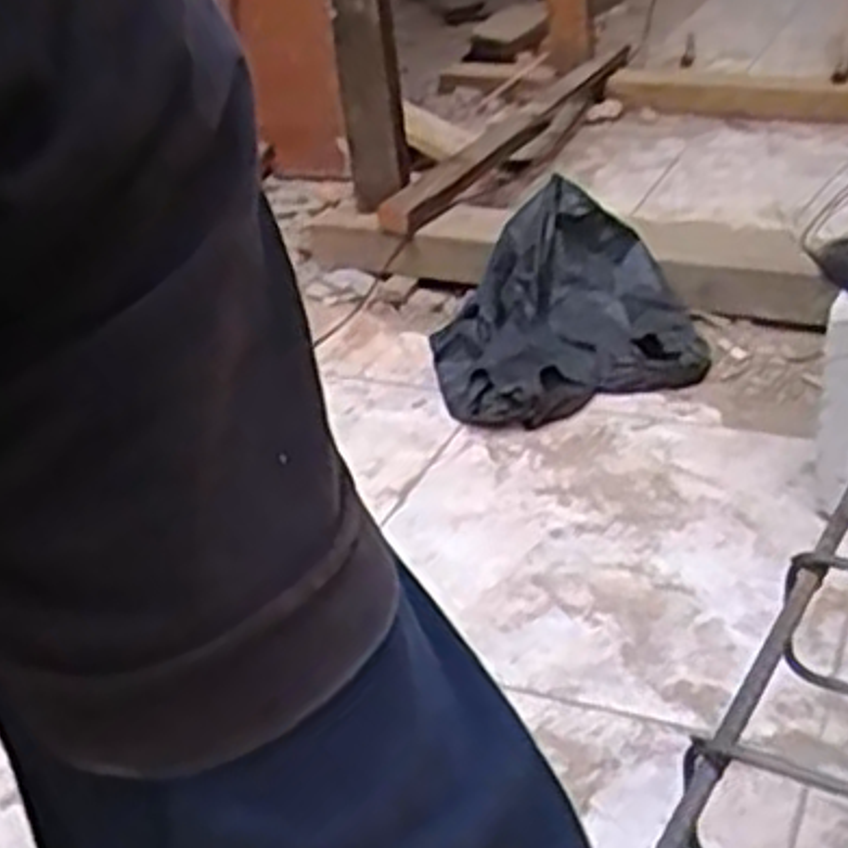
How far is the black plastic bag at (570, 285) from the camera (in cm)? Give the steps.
Edges: (428, 346), (709, 348)
Physical size ≈ 29.0 cm
Size in pixels = √((709 − 428)² + (348 − 346)²) = 281 px
Focal length ≈ 1240 px
Depth = focal length × physical size ÷ size in pixels = 1240 × 29.0 ÷ 281 = 128.0 cm
